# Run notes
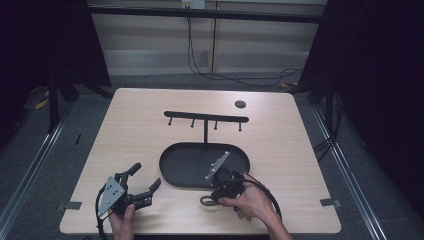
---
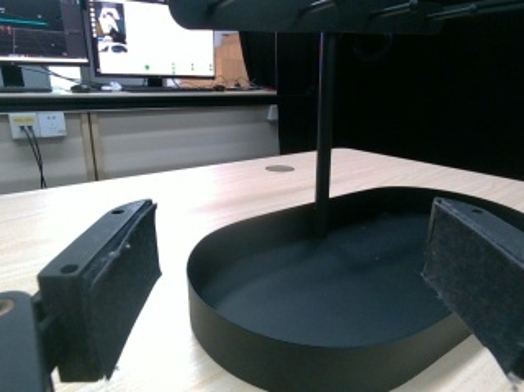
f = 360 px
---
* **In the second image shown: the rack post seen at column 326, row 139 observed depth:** 295mm
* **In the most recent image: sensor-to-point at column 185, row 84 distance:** 1888mm
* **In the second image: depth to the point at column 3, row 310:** 61mm
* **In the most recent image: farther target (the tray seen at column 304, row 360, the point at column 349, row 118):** the point at column 349, row 118
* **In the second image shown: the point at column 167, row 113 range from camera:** 1496mm
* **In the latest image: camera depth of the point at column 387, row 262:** 283mm
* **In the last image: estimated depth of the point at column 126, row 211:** 92mm
